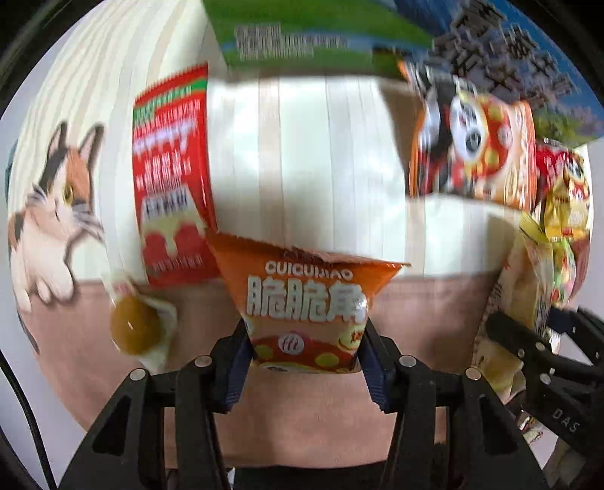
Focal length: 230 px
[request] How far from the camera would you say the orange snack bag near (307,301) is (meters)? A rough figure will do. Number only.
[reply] 0.08
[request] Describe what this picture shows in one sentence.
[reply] A black gripper holds a small snack packet above a surface with a cat picture, with other packaged snacks and a box lying around it.
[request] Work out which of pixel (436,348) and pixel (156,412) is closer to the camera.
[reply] pixel (156,412)
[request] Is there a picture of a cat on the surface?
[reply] Yes, on the left side.
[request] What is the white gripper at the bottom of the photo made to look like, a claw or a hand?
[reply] The gripper is black, not white; it has two claw-like fingers.
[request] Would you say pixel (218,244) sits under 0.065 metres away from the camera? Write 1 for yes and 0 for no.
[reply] 0
